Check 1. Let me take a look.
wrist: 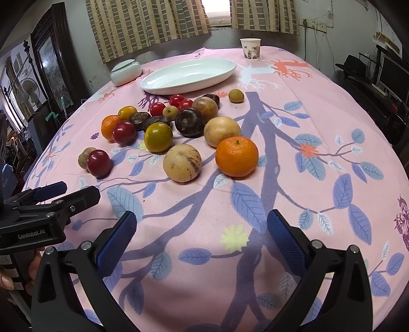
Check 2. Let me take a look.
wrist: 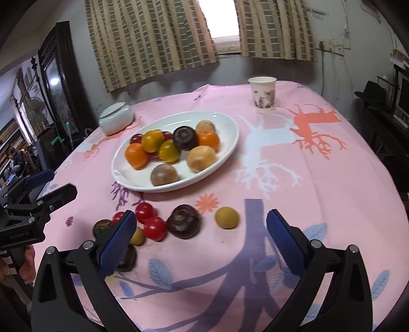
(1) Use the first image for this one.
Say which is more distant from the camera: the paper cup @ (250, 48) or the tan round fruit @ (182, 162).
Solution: the paper cup
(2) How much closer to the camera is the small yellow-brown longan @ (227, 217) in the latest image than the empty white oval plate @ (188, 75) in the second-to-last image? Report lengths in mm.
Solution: 224 mm
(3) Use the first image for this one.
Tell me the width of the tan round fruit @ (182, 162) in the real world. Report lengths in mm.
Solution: 40 mm
